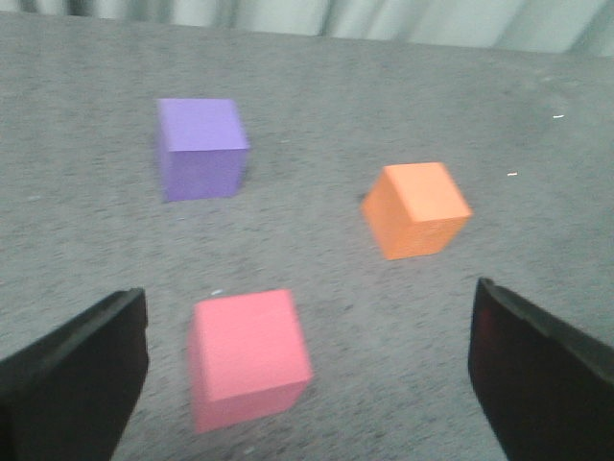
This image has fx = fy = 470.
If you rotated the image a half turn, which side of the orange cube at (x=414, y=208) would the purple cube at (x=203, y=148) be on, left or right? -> Right
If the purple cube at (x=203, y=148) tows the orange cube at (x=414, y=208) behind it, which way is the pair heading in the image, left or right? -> Left
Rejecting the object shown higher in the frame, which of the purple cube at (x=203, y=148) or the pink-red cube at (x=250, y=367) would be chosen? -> The pink-red cube
